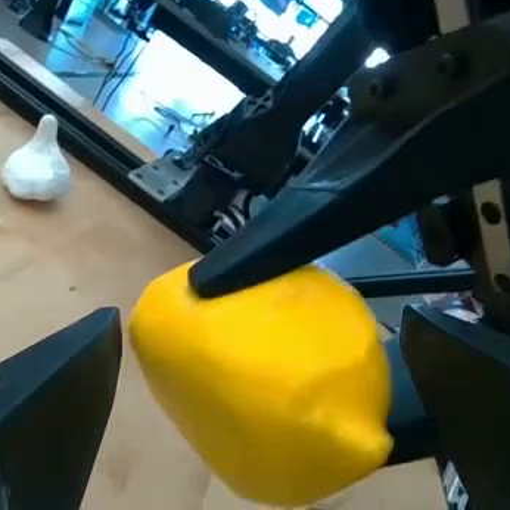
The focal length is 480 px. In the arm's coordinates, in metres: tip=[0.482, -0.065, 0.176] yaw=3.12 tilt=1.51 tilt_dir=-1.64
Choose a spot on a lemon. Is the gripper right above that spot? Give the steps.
Lemon: pixel (264, 366)
Where the gripper would land: (258, 333)
Gap right in the image ≈ -0.007 m
Gap up in the image ≈ -0.023 m
Image right, in the arm's axes = (cos(yaw), sin(yaw)) = (cos(3.12), sin(3.12)) = (-1.000, 0.022)
Image up, in the arm's axes = (-sin(yaw), cos(yaw)) = (-0.022, -1.000)
Move = gap right · image right + gap up · image up = -0.007 · (-1.000, 0.022) + (-0.023) · (-0.022, -1.000) = (0.008, 0.023) m
Goal = tip + move = (0.482, -0.065) + (0.008, 0.023) = (0.490, -0.042) m
Length of the move = √(0.008² + 0.023²) = 0.024 m
Lined up (within 0.02 m)? 0.024 ≥ 0.02, so no
